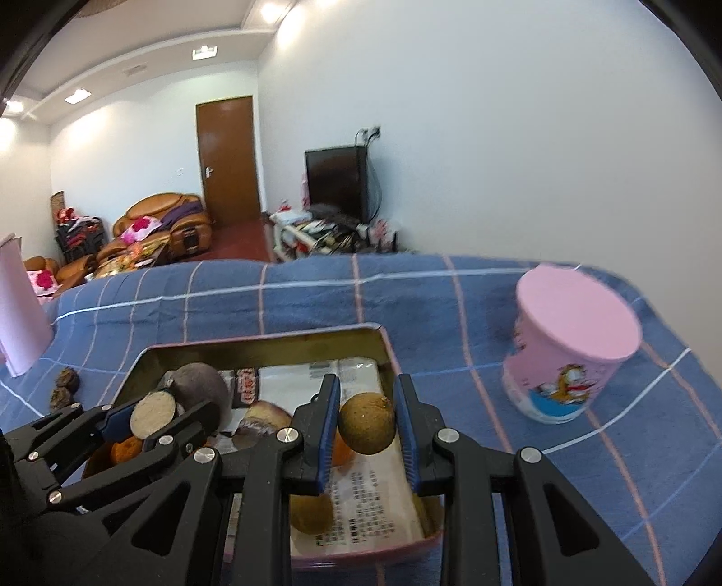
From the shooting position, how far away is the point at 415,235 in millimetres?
1343

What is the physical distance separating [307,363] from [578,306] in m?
0.207

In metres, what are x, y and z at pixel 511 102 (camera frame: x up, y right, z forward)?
(0.720, 0.511, 0.652)

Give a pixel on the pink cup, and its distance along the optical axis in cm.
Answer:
(568, 342), 12.4 cm

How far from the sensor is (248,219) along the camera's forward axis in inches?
155.02

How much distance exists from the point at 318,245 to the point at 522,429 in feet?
4.593

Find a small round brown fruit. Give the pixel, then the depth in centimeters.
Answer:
[367,423], 9.8 centimeters

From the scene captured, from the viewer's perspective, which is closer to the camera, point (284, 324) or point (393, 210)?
point (284, 324)

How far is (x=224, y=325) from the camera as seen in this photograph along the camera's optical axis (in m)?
0.240

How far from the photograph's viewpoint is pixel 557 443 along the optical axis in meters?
0.146

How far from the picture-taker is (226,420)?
17.1 cm

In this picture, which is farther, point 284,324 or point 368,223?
point 368,223

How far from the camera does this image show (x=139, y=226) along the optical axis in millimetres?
2393

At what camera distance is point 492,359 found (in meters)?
0.224

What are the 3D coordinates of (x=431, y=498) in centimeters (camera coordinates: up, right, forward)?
(-10.0, 3.6, 11.9)

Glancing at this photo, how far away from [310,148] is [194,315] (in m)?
2.305

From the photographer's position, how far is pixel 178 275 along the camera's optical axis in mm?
261

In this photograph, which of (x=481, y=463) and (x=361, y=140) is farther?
(x=361, y=140)

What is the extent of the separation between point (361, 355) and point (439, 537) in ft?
0.501
